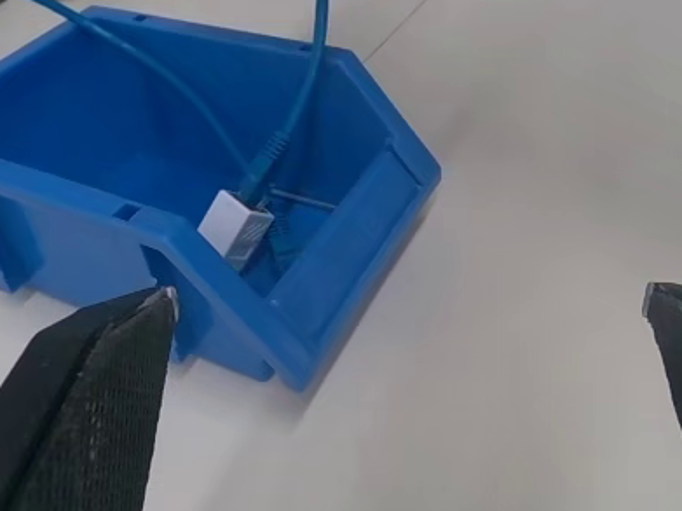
Query: Checking: how far is the spot at pixel (x=28, y=197) from the spot at pixel (x=147, y=412), in mm? Tell me briefly.
Result: About 171 mm, straight-line.
Query: From the camera, how far is the spot at pixel (x=105, y=414), in mm? Answer in a sentence.
Result: The spot at pixel (x=105, y=414) sits about 76 mm away.
Query: Does the spot at pixel (x=497, y=501) sit beyond the 560 mm mark from the camera? Yes or no?
Result: no
Query: Please report the distance between the lens and the spot at pixel (x=252, y=414). In mm, please. Tell me briefly.
Result: 277 mm.
Query: please estimate depth for the spot at pixel (x=28, y=197)
In mm, please. Answer in a sentence.
Result: That's 235 mm.
